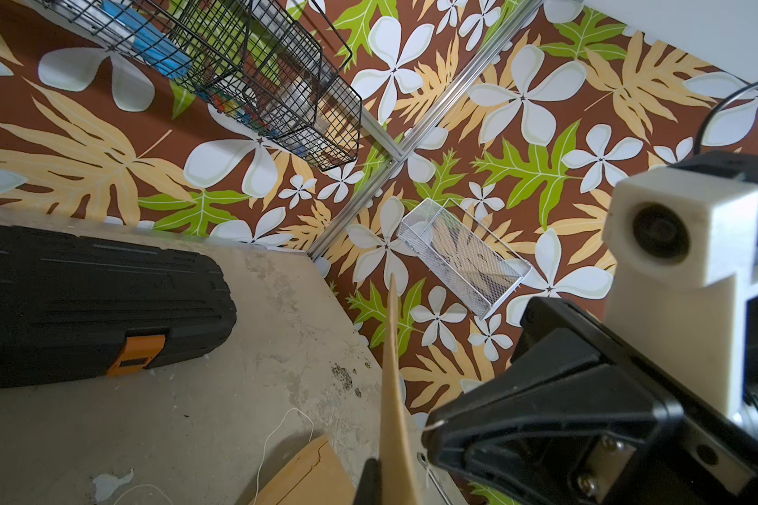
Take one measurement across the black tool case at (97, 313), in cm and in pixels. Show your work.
Actual span: about 13.6 cm
Edge pixels: (97, 238), (97, 376)
Span in the image = 376 - 238 = 138 px
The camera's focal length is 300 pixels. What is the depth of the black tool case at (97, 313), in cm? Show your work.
Distance from the camera = focal length * actual span / span in the image = 300 * 13.6 / 138 = 29.6 cm
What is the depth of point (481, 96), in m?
0.77
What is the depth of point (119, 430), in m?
0.29
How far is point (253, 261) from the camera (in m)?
0.63
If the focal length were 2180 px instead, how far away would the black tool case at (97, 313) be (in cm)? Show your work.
Distance from the camera = focal length * actual span / span in the image = 2180 * 13.6 / 138 = 214.8 cm
